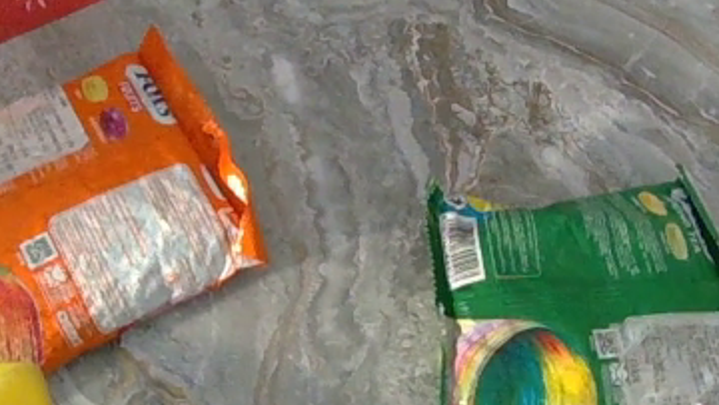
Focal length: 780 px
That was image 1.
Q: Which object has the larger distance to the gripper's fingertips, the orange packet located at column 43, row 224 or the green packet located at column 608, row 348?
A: The orange packet
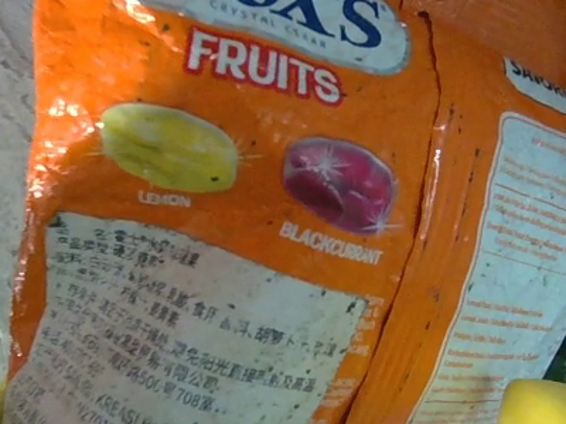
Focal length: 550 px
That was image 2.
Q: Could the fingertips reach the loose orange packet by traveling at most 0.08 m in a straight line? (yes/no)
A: Yes
